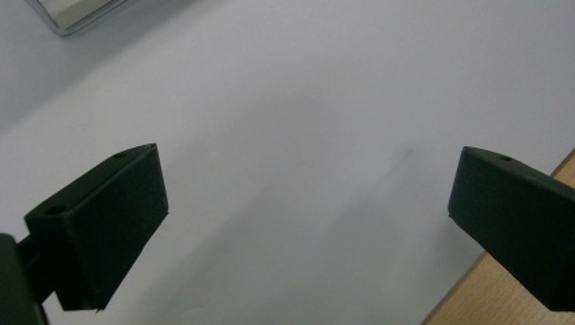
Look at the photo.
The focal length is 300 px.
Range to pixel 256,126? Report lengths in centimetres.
14.5 cm
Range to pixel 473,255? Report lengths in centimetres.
11.0 cm
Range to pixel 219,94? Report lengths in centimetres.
15.6 cm
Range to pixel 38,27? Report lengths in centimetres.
20.0 cm
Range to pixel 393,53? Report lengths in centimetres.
15.5 cm
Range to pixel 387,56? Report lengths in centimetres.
15.5 cm
